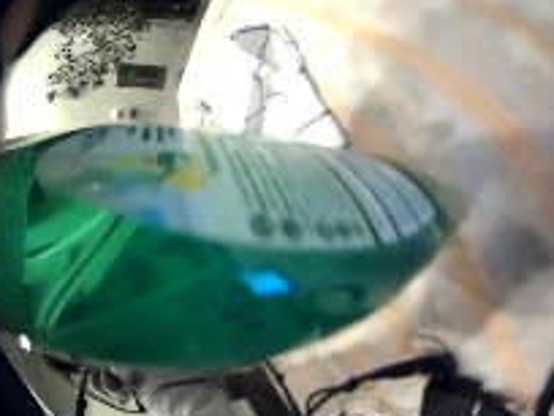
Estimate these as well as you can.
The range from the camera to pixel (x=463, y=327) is 92 mm.
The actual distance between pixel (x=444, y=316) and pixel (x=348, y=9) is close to 250 mm.
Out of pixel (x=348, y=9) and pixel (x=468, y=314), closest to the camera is pixel (x=468, y=314).
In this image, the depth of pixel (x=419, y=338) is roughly 118 mm.
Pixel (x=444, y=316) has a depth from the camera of 104 mm.
